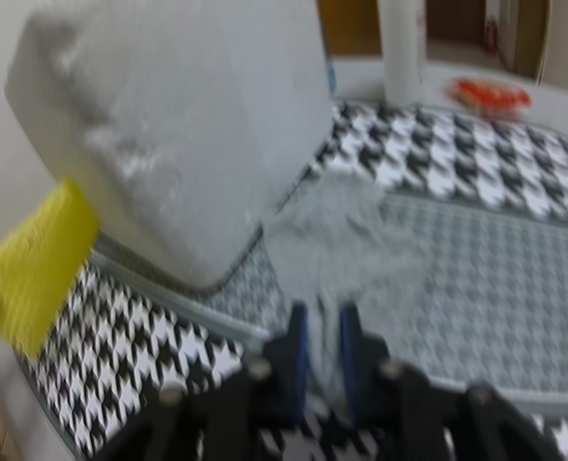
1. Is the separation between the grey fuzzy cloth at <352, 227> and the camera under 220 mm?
Yes.
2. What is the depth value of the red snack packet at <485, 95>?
Approx. 202 mm.
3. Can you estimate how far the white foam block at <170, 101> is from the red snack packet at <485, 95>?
Approx. 259 mm.
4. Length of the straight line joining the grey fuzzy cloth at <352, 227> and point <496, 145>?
Approx. 149 mm.
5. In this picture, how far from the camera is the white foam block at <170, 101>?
Approx. 101 mm.
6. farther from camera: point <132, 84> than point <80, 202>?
No.
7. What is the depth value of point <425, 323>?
Approx. 120 mm.
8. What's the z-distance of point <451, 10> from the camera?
Approx. 2231 mm.
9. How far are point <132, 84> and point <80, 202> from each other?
Approx. 100 mm.
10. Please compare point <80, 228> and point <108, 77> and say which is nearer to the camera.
Point <108, 77>.
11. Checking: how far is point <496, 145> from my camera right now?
Approx. 184 mm.
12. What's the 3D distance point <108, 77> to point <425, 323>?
Approx. 161 mm.
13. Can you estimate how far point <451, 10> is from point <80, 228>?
Approx. 3806 mm.
